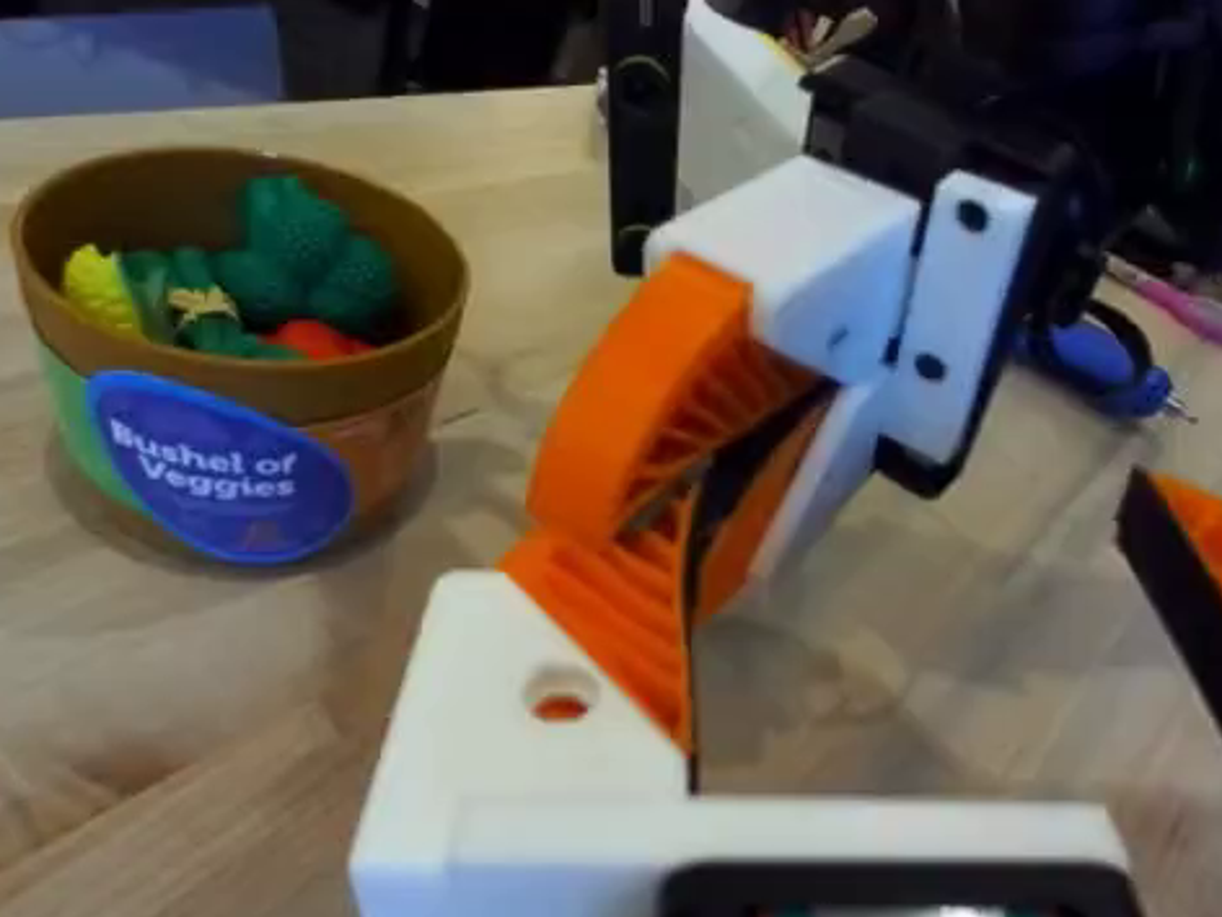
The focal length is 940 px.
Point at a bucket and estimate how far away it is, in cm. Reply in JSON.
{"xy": [244, 457], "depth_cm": 28.8}
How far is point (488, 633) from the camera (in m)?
0.122
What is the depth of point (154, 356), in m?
0.262
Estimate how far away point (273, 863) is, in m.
0.261
